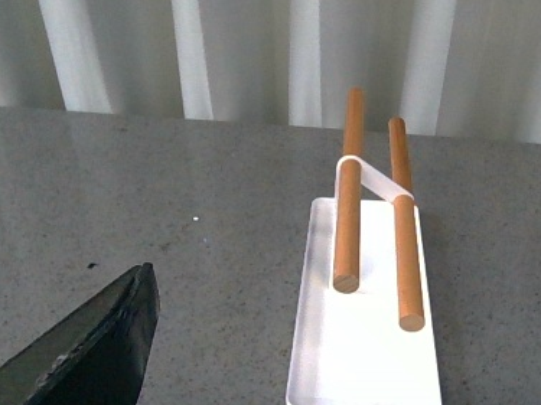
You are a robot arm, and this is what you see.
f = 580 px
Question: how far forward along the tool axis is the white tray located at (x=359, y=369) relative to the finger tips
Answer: Approximately 21.0 cm

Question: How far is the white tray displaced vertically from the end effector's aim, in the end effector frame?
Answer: 26.4 cm down

